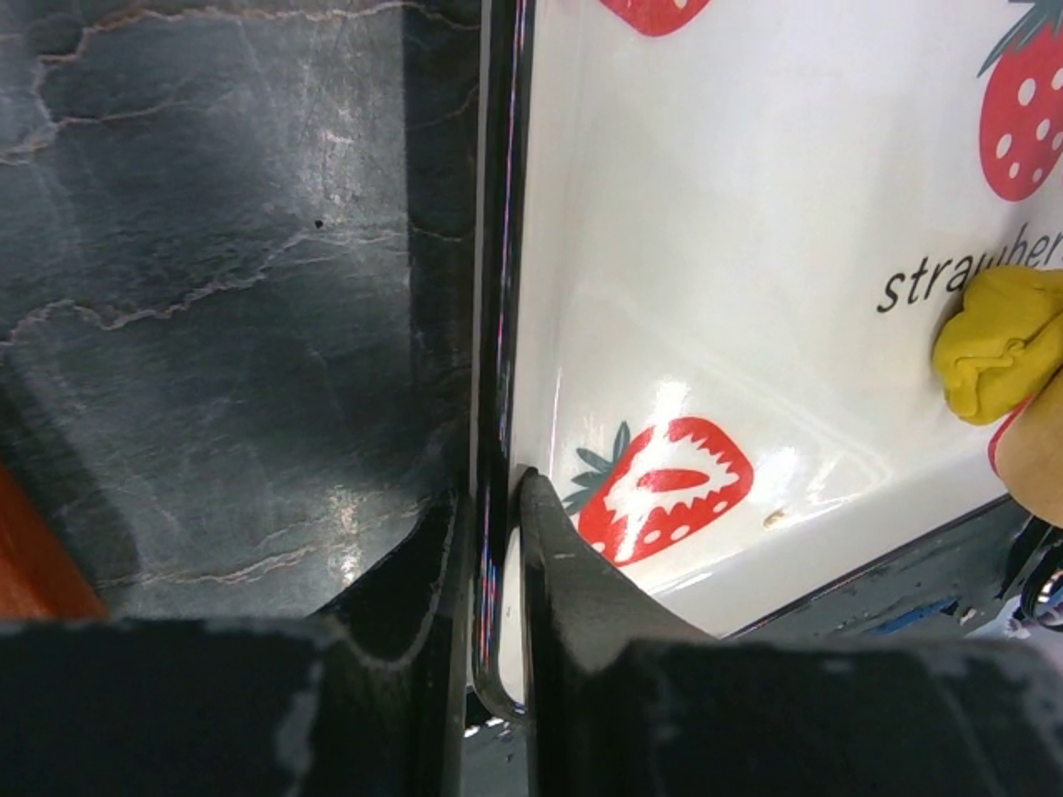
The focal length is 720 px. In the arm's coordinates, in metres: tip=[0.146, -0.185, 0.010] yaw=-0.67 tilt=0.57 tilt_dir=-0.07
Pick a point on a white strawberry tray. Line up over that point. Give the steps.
White strawberry tray: at (792, 167)
Where the gripper would land: (496, 492)
Gap right in the image ~ 0.069 m
Gap up in the image ~ 0.057 m
Image right, in the arm's axes = (cos(yaw), sin(yaw)) = (cos(-0.67), sin(-0.67)) = (0.784, -0.621)
Image up, in the arm's axes = (-sin(yaw), cos(yaw)) = (0.621, 0.784)
Move = gap right * image right + gap up * image up = 0.069 * (0.784, -0.621) + 0.057 * (0.621, 0.784) = (0.089, 0.002) m
New position = tip + move = (0.146, -0.185) + (0.089, 0.002) = (0.235, -0.183) m
Distance to move = sqrt(0.089**2 + 0.002**2) = 0.089 m
Lined up already (within 0.02 m)? 0.089 >= 0.02, so no
